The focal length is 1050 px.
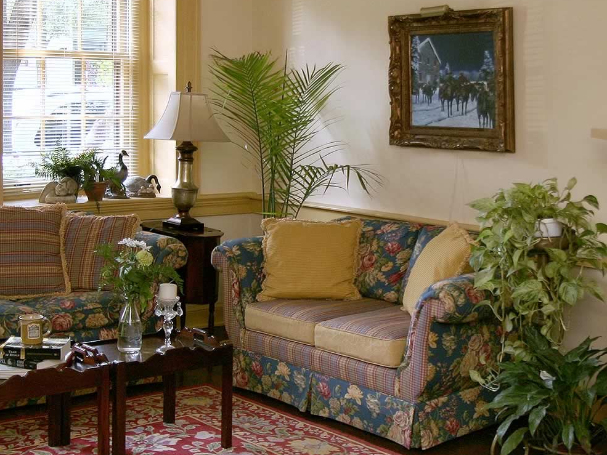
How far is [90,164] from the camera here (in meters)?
6.43

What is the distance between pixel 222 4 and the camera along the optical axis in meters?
6.97

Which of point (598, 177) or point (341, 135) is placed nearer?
point (598, 177)

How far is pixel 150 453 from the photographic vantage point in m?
4.52

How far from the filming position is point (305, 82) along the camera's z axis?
6.49 m

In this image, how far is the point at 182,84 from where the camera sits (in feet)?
22.4

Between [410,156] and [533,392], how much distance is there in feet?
6.55

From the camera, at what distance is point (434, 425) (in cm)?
461

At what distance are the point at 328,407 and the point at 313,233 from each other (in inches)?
39.2

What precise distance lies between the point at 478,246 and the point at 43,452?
6.90 feet

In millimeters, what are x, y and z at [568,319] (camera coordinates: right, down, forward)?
(1181, 410, 4688)

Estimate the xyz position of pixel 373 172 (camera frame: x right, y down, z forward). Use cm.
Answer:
(42, -33, 622)

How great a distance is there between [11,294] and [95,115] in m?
1.84

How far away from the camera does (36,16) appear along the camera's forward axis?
6.54 meters

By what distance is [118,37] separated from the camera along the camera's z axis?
22.7ft

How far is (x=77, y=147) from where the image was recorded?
22.4 ft

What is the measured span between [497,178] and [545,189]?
3.13ft

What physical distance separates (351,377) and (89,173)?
2.43 m

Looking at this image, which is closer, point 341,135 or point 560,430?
point 560,430

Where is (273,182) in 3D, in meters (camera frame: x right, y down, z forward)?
(-0.19, -0.28, 6.44)

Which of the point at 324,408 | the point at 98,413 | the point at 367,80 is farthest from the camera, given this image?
the point at 367,80

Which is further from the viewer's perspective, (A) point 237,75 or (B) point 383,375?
(A) point 237,75

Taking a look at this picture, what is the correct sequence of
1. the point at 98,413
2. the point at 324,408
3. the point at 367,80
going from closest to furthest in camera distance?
the point at 98,413
the point at 324,408
the point at 367,80
